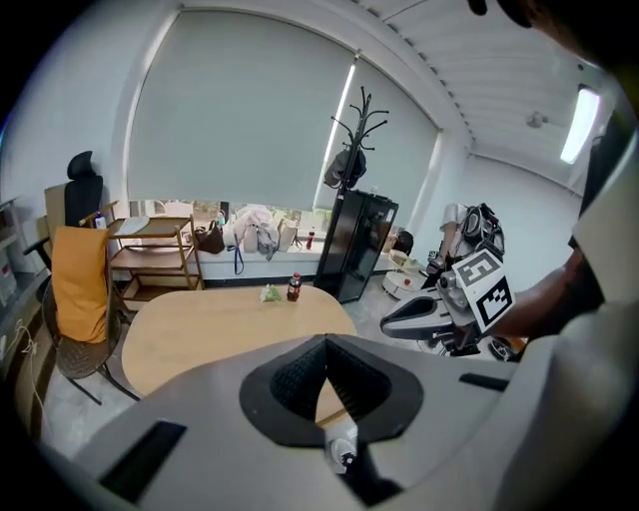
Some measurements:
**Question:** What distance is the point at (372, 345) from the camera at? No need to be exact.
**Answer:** Approx. 9cm.

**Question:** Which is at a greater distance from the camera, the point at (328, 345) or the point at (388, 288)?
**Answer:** The point at (388, 288).

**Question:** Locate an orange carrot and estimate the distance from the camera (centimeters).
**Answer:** No orange carrot in this image.

